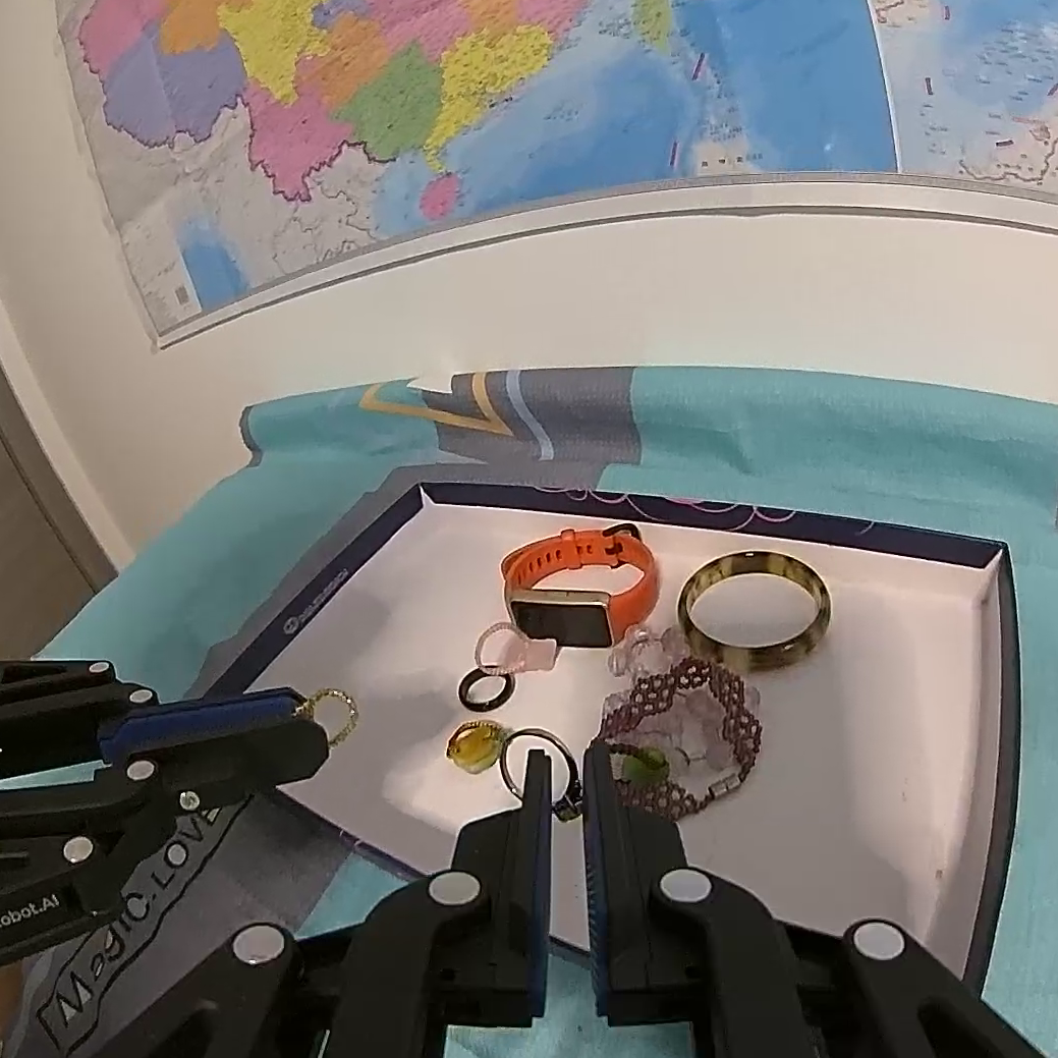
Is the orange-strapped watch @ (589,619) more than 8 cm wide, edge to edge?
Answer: nope
